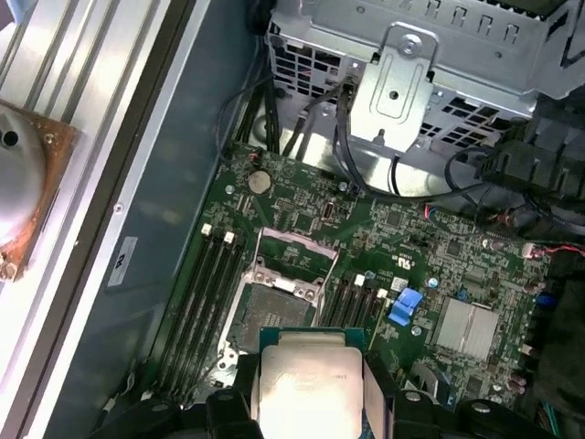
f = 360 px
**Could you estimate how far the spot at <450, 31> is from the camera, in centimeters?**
About 24.8 cm.

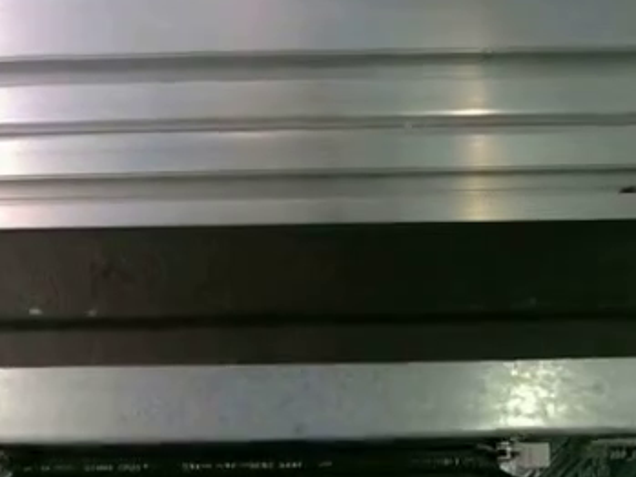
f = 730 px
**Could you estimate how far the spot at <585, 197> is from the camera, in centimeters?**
About 26.7 cm.

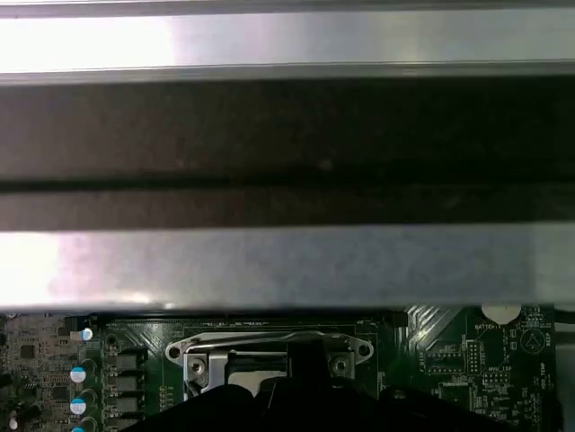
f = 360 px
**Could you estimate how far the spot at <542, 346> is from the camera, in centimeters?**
About 17.6 cm.

